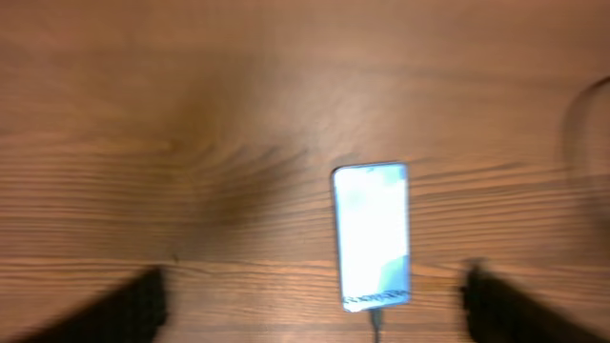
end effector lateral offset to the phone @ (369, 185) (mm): right 65
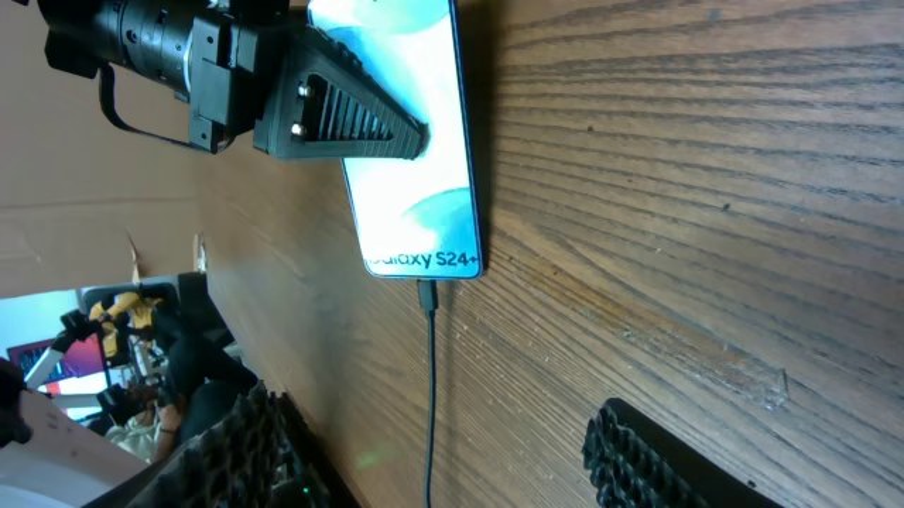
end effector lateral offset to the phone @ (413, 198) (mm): left 21
